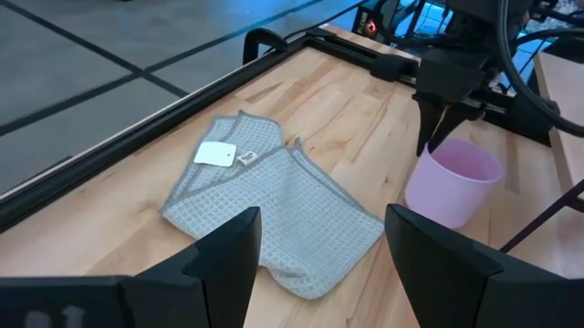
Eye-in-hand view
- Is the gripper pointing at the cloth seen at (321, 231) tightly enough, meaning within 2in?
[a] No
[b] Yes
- [a]
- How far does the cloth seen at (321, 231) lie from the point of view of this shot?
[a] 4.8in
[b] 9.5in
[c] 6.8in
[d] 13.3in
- [d]
